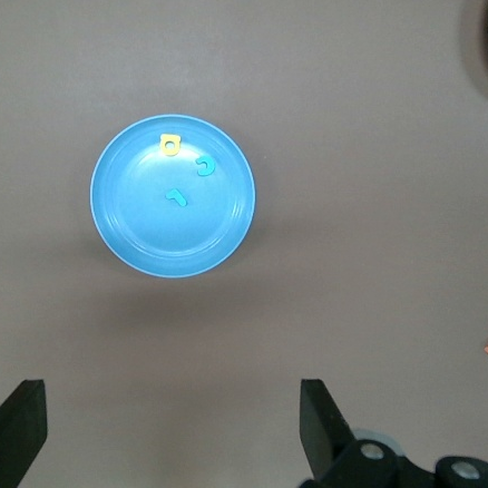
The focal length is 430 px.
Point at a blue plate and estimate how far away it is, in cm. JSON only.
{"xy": [164, 244], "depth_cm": 54.5}
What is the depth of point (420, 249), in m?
0.57
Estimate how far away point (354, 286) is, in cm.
57.7
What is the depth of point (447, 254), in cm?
57.7
